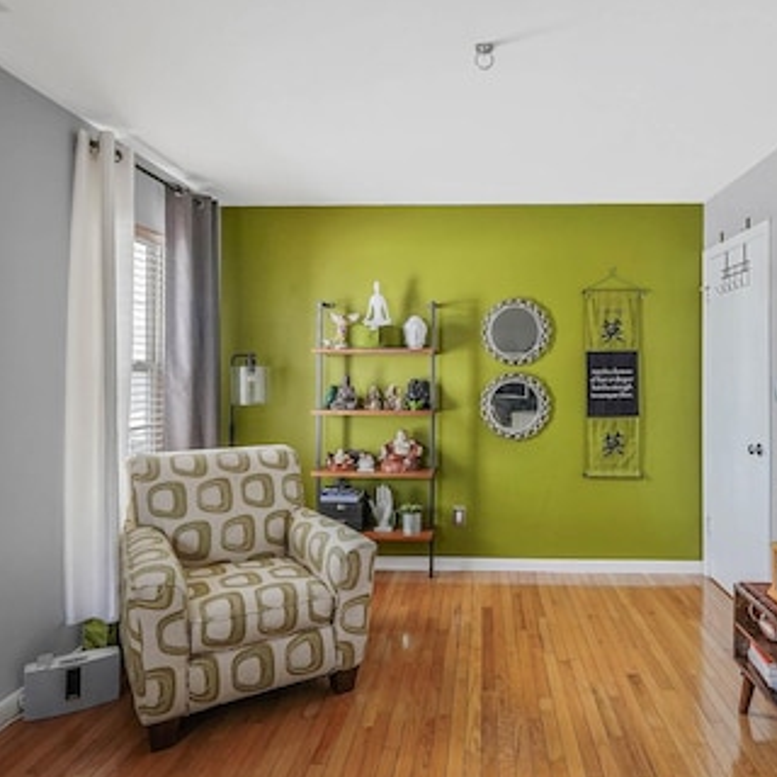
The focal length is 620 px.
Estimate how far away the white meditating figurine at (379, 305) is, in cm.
407.0
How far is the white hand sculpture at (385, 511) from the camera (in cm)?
401.2
